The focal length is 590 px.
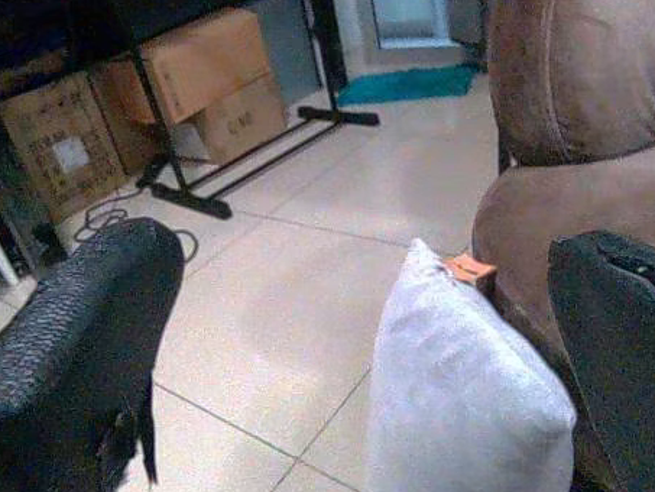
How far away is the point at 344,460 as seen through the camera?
34.67 inches

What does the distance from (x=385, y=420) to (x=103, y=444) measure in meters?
0.525

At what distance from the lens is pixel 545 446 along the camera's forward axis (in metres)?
0.419

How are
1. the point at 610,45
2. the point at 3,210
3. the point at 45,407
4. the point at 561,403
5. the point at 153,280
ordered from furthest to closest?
the point at 3,210 → the point at 610,45 → the point at 561,403 → the point at 153,280 → the point at 45,407

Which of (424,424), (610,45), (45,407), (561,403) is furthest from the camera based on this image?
(610,45)

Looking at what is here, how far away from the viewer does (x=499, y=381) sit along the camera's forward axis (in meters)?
0.449

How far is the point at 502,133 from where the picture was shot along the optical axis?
73.1 cm

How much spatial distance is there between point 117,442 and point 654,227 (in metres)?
0.552

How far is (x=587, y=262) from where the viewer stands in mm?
92

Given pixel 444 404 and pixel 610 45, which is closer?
pixel 444 404

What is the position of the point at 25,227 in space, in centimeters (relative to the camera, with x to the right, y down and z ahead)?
(-75.6, -4.6, 145.7)

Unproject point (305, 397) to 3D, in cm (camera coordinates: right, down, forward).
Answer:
(-3.5, 25.1, 99.5)

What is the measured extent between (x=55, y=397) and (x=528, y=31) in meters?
0.687

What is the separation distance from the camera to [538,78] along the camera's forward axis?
65.3 cm

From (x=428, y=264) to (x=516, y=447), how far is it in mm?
212

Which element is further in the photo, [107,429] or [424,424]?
[424,424]

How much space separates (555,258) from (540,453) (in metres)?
0.366

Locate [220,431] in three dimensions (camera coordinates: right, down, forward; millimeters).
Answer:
(-173, 300, 969)

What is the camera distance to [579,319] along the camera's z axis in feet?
0.315

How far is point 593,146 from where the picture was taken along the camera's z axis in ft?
2.244

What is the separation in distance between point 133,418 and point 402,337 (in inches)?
19.26

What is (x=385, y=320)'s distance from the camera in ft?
1.947

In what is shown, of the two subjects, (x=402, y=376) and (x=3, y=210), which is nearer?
(x=402, y=376)
